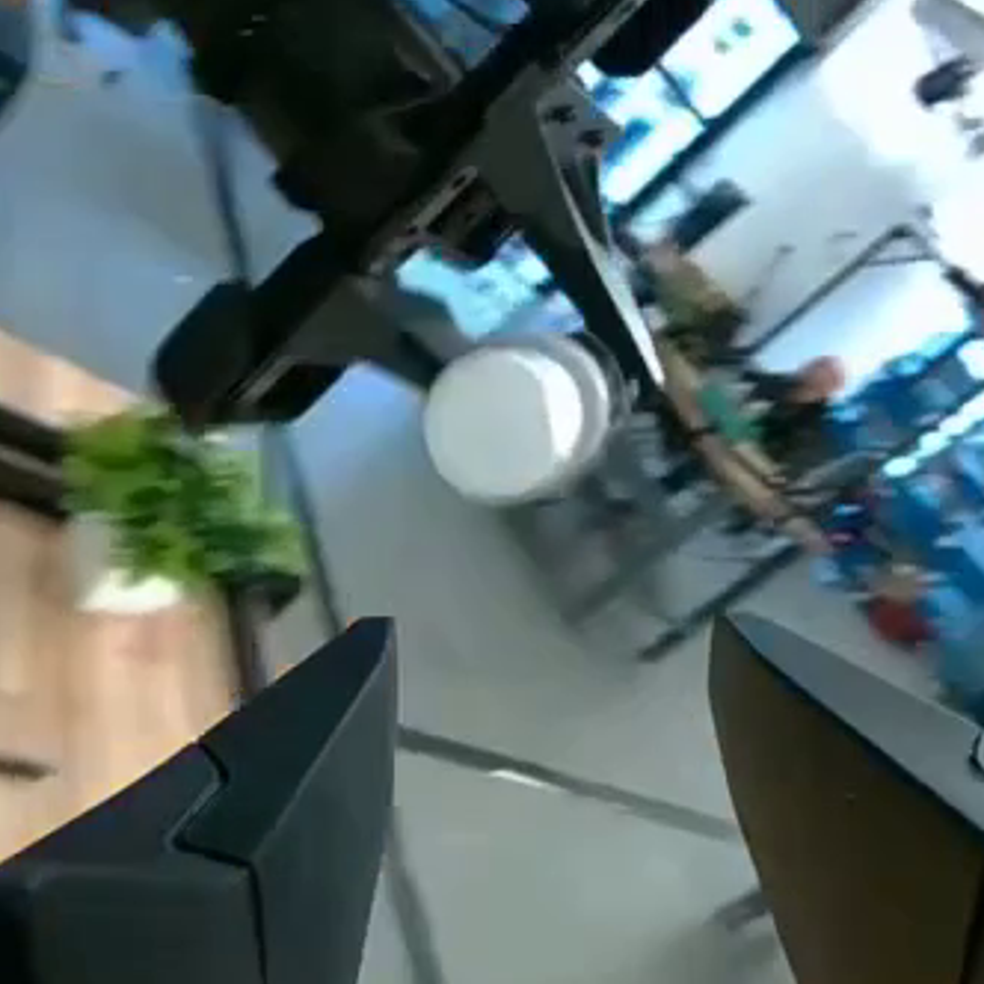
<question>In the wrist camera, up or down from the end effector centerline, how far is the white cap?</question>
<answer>The up/down move of the end effector in its own frame that lines it up with the white cap is 0.005 m up.</answer>
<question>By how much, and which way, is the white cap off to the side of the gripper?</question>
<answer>The off-center distance of the white cap from the gripper centerline is 0.007 m left.</answer>
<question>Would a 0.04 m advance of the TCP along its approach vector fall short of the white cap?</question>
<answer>Yes.</answer>
